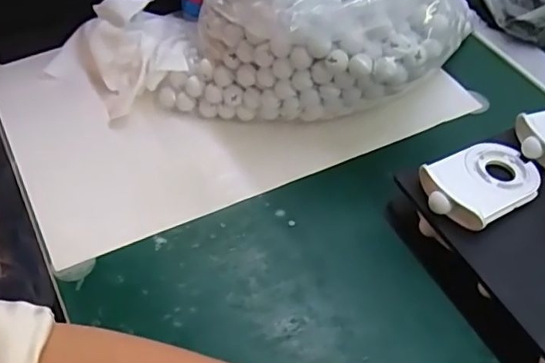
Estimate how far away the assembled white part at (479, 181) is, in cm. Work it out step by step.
Edges: (429, 207), (535, 166)
Real size ~ 7.8 cm
Size in the image = sqrt((535 - 429)**2 + (207 - 166)**2) = 114 px
Focal length ~ 550 px
Distance = focal length * real size / size in the image = 550 * 7.8 / 114 = 37.6 cm
